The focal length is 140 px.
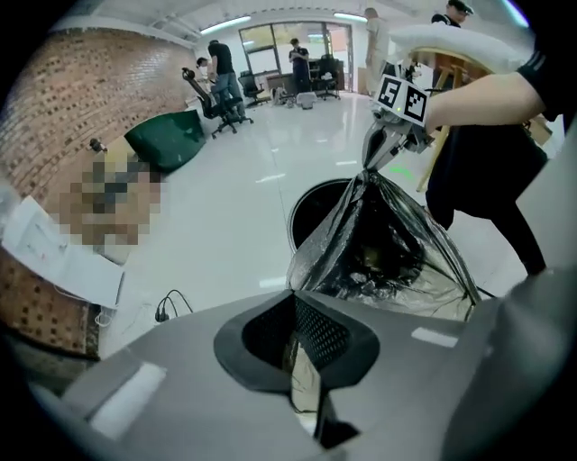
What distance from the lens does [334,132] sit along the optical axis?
1.21 meters

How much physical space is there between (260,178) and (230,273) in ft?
2.05

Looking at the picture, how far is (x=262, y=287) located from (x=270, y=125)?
201.6 cm

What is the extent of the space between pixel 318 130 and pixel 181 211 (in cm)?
151.7

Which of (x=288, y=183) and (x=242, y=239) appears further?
(x=288, y=183)

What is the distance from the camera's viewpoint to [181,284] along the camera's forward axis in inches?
19.97

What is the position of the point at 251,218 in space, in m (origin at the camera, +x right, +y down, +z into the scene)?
(-0.200, -0.038, 0.676)

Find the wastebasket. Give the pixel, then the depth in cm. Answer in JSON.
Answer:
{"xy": [302, 203], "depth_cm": 28.1}

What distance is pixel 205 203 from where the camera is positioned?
819 millimetres

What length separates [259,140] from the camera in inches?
52.59

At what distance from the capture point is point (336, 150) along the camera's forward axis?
966mm

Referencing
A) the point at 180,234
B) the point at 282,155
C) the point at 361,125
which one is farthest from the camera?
the point at 361,125

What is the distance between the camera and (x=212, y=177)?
1013 mm

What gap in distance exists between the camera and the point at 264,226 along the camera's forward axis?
24.87 inches

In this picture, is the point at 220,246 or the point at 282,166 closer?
the point at 220,246

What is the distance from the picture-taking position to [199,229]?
69.2 cm

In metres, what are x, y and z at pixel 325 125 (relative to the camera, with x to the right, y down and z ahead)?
(0.421, -1.194, 1.375)

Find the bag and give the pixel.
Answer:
(389, 243)

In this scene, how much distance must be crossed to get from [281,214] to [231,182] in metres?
0.53
